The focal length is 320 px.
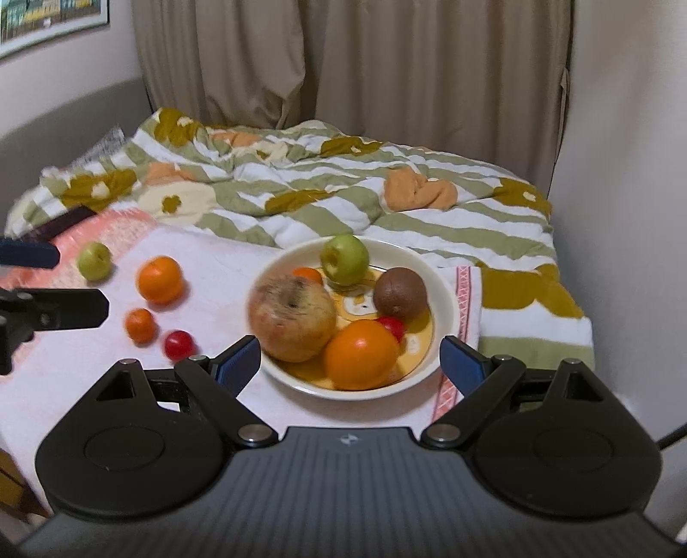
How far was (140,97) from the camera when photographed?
4.453ft

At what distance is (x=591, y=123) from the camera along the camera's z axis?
72.5 centimetres

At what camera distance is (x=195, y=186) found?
863 mm

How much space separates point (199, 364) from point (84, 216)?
99.5cm

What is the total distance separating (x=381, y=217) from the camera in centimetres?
82.4

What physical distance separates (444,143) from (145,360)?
54.01 inches

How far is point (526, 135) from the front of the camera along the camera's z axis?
114.4 centimetres

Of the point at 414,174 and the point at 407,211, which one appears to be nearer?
the point at 407,211

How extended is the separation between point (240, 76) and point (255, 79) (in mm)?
73

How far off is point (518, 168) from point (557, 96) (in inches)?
16.07

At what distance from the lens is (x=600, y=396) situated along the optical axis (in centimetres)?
6.0

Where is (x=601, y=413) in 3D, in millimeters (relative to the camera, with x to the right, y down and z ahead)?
(58, 34, 50)

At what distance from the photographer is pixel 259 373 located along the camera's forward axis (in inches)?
10.35

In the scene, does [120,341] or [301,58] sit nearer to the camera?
[120,341]

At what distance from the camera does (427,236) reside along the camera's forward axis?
2.480 ft

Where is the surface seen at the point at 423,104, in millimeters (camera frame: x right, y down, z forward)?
(323, -682, 1226)

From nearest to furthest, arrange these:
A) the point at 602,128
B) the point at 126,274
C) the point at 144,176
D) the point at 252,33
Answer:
the point at 126,274, the point at 602,128, the point at 144,176, the point at 252,33

